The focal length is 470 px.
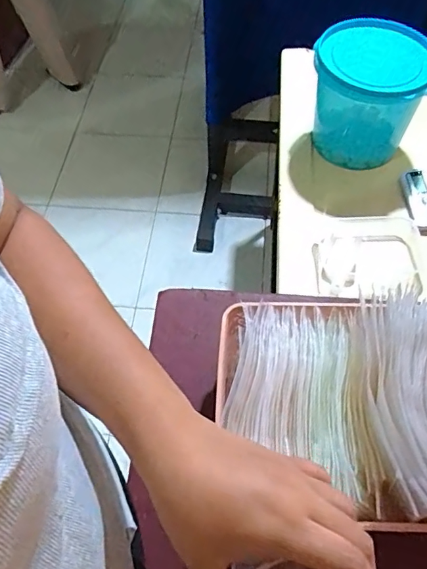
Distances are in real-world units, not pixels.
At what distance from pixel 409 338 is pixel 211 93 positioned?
141.3 cm

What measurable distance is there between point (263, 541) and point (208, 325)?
0.388 metres

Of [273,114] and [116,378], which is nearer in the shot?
[116,378]

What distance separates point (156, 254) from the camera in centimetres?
168.2

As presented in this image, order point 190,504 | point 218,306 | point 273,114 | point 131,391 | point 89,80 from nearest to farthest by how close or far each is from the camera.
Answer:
1. point 190,504
2. point 131,391
3. point 218,306
4. point 273,114
5. point 89,80

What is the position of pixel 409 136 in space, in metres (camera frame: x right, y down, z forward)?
(0.554, -0.418, 1.300)

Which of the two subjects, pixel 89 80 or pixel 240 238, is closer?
pixel 240 238

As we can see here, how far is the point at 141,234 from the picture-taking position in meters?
1.709

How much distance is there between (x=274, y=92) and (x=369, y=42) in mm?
575

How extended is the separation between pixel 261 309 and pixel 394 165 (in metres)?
0.519

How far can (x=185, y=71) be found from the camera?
2330 mm

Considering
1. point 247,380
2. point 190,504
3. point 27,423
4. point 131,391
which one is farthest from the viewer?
point 247,380

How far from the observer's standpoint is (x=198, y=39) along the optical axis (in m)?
2.310

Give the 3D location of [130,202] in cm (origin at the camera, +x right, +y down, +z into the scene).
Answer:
(-31.3, -30.9, 177.9)

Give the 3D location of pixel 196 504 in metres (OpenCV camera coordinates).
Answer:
(-0.009, 0.120, 0.253)

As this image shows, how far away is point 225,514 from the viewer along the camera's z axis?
24.9cm

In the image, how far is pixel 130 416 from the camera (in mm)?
279

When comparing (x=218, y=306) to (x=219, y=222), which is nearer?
(x=218, y=306)

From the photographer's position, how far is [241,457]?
27.3cm

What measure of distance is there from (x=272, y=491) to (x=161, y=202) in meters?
1.527

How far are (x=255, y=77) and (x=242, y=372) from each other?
3.715 feet

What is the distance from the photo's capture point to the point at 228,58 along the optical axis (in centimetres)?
144.9

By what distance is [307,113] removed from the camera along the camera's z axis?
4.081 ft
